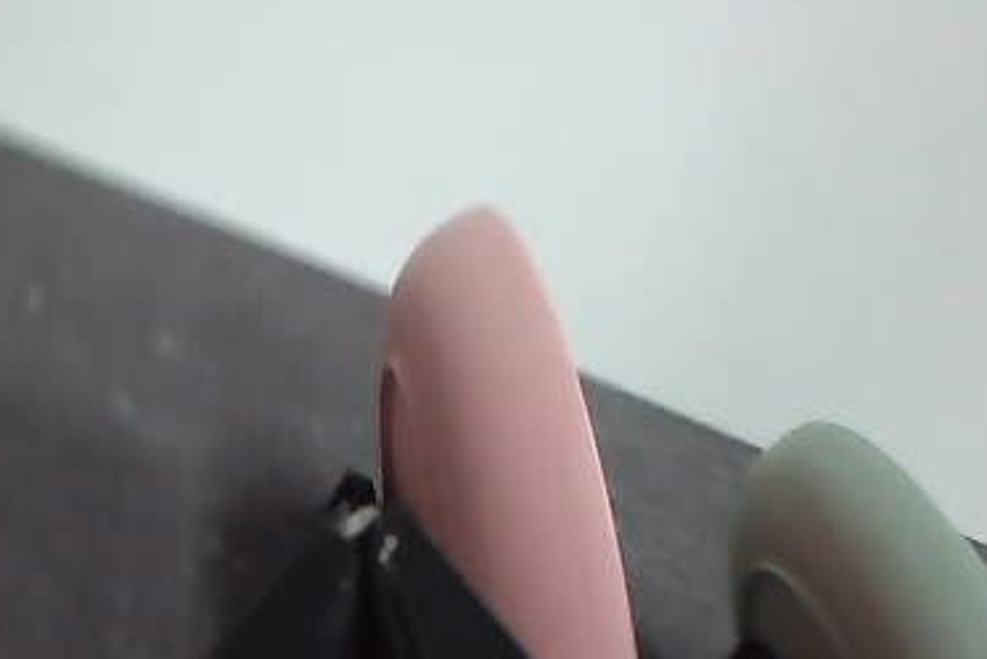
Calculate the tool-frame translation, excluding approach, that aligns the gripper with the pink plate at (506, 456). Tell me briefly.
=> It's 2.8 cm to the right and 5.5 cm down.
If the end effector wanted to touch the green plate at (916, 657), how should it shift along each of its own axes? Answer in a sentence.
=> Go 13.6 cm to the right, 12.8 cm down and 14.3 cm forward.
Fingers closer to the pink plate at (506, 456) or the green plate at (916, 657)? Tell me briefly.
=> The closer one is the pink plate.
